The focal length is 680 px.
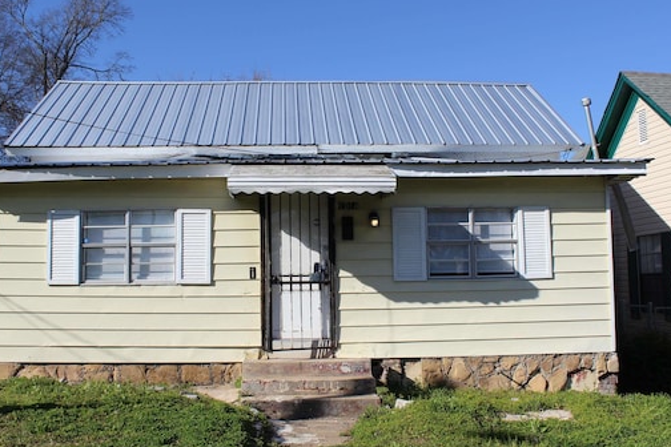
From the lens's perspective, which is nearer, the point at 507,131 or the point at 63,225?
the point at 63,225

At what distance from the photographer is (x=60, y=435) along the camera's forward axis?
19.4ft

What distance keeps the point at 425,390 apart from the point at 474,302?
52.4 inches

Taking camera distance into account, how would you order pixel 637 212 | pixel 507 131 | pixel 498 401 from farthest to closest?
pixel 637 212
pixel 507 131
pixel 498 401

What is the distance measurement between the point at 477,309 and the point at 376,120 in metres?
3.52

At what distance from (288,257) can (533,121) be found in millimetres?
4734

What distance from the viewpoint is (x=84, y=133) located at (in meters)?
9.91

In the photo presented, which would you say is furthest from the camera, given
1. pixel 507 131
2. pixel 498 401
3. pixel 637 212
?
pixel 637 212

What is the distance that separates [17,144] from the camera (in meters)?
9.40

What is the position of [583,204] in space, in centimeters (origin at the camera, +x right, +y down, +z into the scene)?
(337, -26, 930)

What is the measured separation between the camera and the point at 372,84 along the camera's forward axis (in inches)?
490

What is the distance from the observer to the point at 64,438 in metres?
5.84

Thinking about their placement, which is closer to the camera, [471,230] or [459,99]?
[471,230]

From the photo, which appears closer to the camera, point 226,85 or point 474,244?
point 474,244

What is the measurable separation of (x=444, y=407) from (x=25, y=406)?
438cm

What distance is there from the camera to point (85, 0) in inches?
1207

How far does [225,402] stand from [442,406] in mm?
2401

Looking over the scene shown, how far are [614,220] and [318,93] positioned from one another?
7.64m

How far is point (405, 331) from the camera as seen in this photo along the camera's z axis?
893 centimetres

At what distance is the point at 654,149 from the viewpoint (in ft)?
46.0

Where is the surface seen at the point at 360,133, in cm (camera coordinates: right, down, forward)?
(37, -137, 1032)

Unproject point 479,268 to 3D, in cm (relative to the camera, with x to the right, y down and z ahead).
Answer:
(194, 60, 917)

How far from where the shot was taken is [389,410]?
24.5 feet
